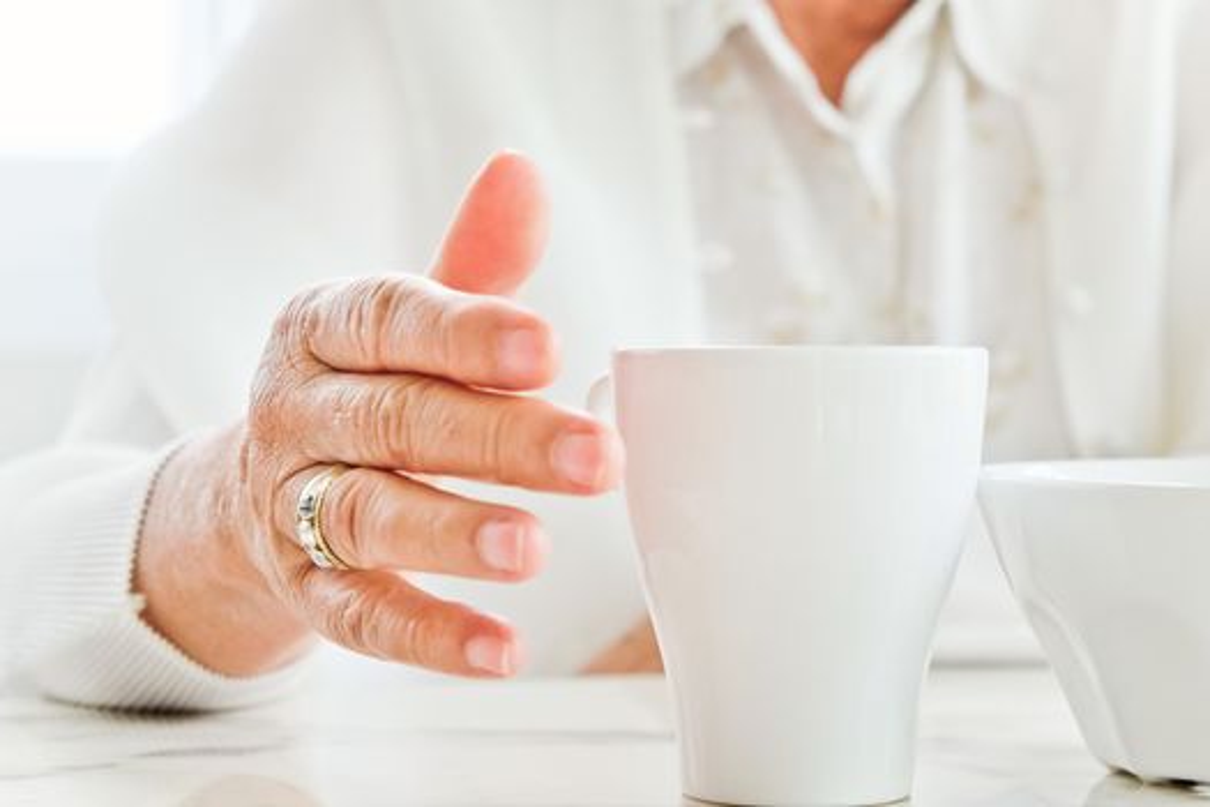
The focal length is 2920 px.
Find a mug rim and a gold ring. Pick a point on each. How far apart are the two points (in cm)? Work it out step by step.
Mug rim: at (803, 349), depth ≈ 61.0 cm
Gold ring: at (316, 519), depth ≈ 70.3 cm
Gap across the image ≈ 11.7 cm
Depth gap = 70.3 - 61.0 = 9.3 cm
Total distance = √(gap across the image² + depth gap²) = √(11.7² + 9.3²) = 14.9 cm
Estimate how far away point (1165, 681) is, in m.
0.658
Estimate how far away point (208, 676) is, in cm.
82.7
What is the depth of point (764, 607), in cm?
62.5
